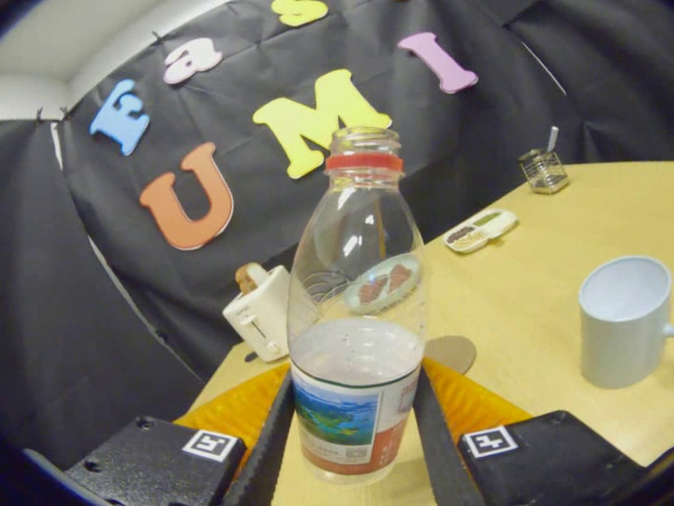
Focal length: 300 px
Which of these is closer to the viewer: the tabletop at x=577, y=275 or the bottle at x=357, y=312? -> the bottle
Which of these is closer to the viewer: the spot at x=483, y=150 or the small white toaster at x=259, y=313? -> the small white toaster at x=259, y=313
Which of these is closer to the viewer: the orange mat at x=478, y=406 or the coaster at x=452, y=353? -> the orange mat
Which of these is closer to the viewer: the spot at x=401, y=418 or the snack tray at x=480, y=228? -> the spot at x=401, y=418
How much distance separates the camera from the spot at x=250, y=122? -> around 31.1 inches
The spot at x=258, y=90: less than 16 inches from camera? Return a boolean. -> false
